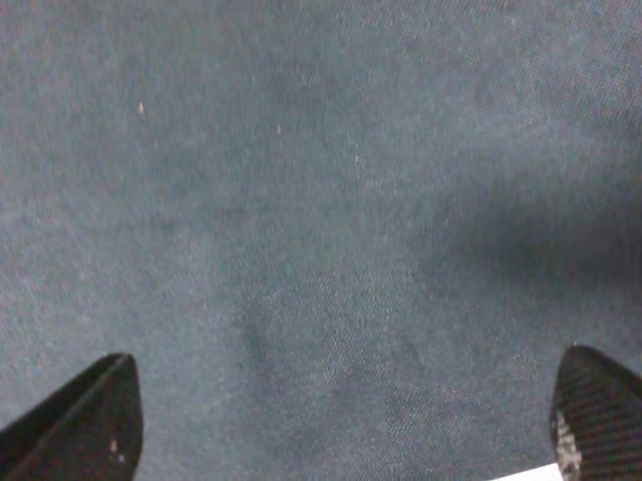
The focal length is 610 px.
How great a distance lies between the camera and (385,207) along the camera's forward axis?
1.039 feet

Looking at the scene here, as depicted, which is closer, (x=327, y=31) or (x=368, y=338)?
(x=327, y=31)

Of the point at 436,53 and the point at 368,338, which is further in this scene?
the point at 368,338

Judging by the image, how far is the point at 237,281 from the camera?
334 millimetres

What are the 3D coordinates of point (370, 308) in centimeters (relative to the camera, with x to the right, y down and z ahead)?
(2.4, 3.5, 33.2)

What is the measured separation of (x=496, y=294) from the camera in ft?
1.064

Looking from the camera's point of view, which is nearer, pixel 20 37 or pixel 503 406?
pixel 20 37

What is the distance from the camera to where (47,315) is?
1.145ft

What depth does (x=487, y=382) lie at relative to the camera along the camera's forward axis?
13.26 inches

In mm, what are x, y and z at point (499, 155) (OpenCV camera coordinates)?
(86, -44, 305)

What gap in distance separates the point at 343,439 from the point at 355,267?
0.343ft

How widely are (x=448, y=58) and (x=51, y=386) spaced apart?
0.288 meters

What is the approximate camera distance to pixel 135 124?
315 millimetres

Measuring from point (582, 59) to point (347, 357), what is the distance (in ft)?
0.633

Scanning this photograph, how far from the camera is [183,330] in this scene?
345 millimetres

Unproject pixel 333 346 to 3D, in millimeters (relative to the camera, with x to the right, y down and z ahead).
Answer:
(4, 57, 340)

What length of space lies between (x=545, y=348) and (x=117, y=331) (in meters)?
0.237

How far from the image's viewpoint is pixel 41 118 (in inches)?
12.53

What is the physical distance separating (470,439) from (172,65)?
258 mm

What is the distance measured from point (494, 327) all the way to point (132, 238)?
0.660ft

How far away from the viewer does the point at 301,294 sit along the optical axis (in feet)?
1.093
